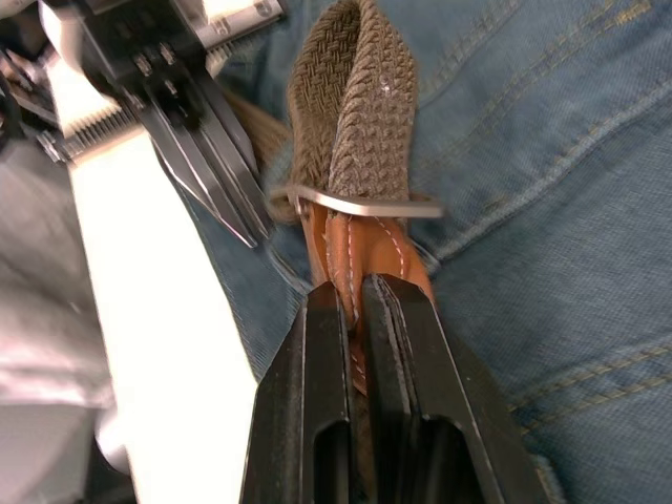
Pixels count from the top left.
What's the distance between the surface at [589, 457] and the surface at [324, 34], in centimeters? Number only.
13.4
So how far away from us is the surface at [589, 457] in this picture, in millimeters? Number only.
92
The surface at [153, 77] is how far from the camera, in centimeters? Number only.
16.4
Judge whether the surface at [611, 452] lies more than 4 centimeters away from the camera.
yes
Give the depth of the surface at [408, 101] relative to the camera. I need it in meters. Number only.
0.120
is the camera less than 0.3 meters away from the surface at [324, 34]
yes
